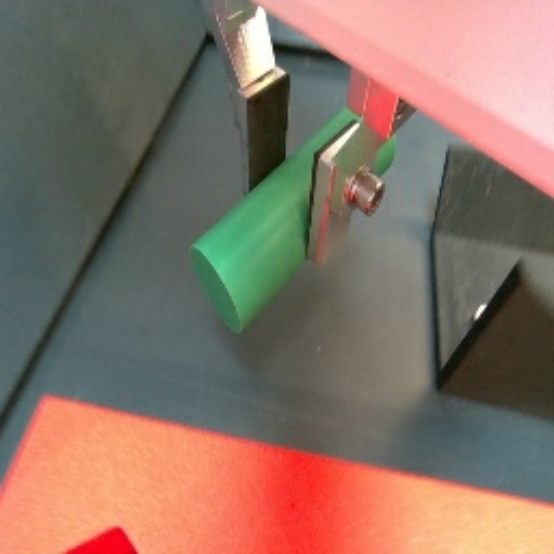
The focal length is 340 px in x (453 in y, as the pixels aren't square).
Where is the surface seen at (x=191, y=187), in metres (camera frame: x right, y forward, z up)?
(-0.056, 0.240, 0.049)

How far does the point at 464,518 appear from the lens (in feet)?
0.34

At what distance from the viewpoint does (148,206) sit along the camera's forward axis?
0.763ft

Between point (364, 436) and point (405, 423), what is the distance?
0.070 feet

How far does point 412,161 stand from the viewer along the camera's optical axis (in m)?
0.25

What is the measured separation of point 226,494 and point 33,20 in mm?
235

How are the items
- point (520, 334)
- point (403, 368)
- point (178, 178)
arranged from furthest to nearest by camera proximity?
point (178, 178)
point (403, 368)
point (520, 334)

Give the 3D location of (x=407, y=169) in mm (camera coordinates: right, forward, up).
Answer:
(100, 245, 60)

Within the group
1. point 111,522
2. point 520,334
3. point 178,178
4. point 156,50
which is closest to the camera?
point 111,522

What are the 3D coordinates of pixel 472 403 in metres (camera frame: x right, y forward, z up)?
(0.102, 0.169, -0.047)

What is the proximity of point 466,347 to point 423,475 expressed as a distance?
48 mm

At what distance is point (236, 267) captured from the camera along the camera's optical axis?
0.406 feet

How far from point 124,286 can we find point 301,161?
12.4 centimetres

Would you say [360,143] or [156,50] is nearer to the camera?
[360,143]

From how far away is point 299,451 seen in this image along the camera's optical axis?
16.0cm

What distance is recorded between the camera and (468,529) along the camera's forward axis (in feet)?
0.33

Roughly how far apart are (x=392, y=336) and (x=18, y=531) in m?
0.17

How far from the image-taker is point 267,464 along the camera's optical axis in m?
0.11

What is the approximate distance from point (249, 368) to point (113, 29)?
21.1 cm

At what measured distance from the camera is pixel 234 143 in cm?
26.1

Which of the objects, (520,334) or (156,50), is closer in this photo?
(520,334)

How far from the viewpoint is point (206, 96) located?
290 millimetres
